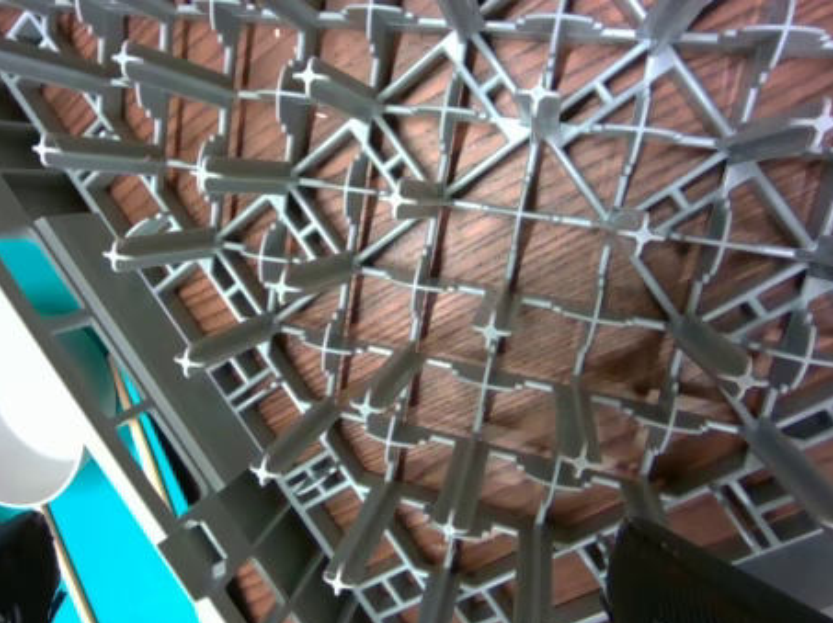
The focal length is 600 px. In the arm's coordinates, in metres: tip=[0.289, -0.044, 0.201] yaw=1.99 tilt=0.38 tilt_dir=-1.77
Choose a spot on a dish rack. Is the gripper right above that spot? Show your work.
Dish rack: pixel (484, 276)
Spot straight below the gripper: (463, 314)
Gap right in the image ≈ 0.008 m
Gap up in the image ≈ 0.018 m
Image right, in the arm's axes = (cos(yaw), sin(yaw)) = (cos(1.99), sin(1.99)) = (-0.407, 0.913)
Image up, in the arm's axes = (-sin(yaw), cos(yaw)) = (-0.913, -0.407)
Move = gap right × image right + gap up × image up = 0.008 × (-0.407, 0.913) + 0.018 × (-0.913, -0.407) = (-0.020, 0.000) m
Goal = tip + move = (0.289, -0.044) + (-0.020, 0.000) = (0.269, -0.044) m
Length of the move = √((-0.020)² + 0.000²) = 0.02000 m
Lined up (within 0.02 m)? 0.02000 ≥ 0.02, so no
